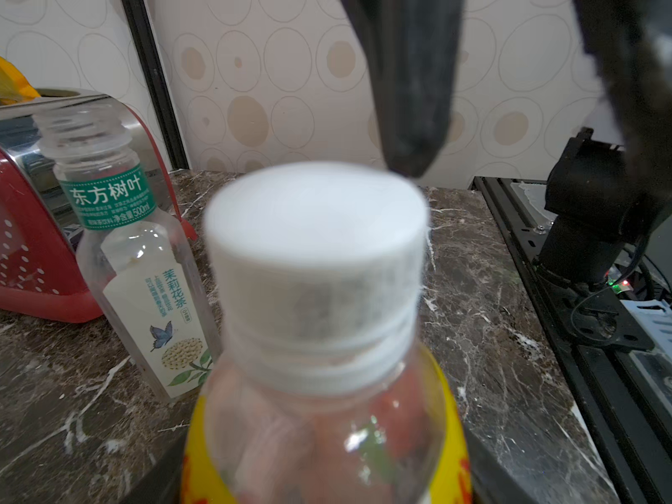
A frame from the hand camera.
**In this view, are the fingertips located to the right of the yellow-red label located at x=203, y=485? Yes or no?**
Yes.

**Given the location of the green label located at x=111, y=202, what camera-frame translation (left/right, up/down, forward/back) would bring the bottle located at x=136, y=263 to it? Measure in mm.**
Left by 5mm, then up by 32mm, then back by 13mm.

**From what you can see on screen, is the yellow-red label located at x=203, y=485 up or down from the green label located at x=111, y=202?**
Down.

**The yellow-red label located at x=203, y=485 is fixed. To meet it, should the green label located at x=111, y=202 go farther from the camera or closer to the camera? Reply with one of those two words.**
Closer.

